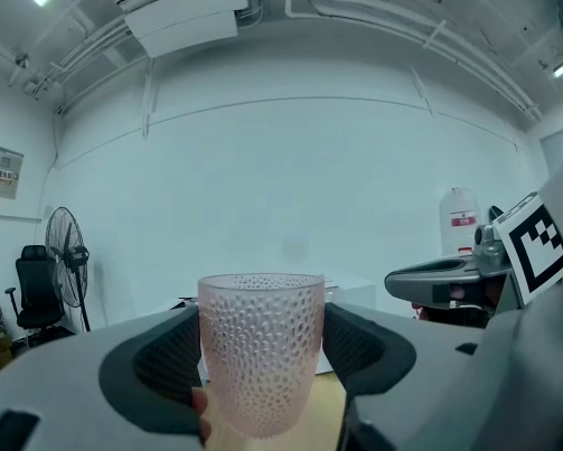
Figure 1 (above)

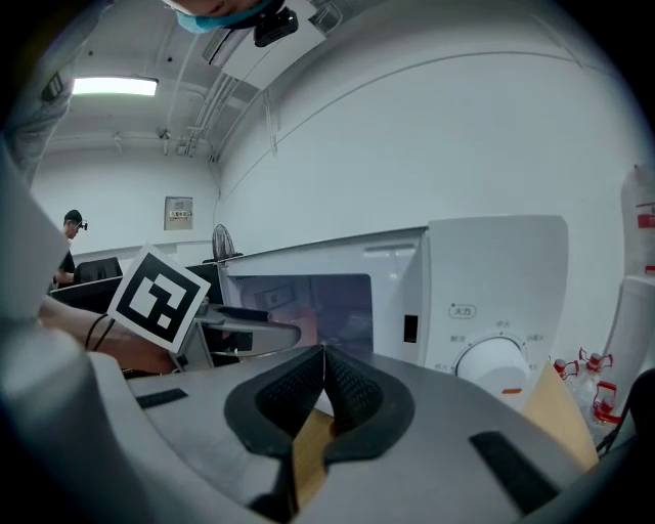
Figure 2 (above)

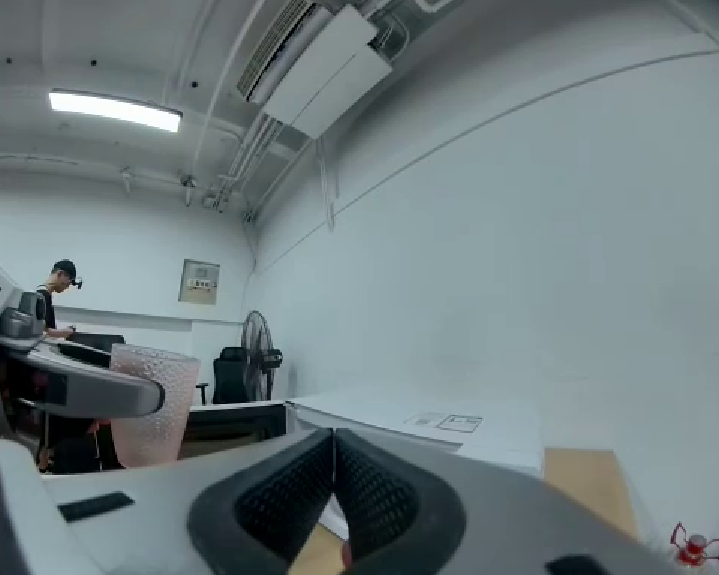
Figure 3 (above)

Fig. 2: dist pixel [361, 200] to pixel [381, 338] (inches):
33.3
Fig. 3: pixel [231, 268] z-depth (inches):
104.7
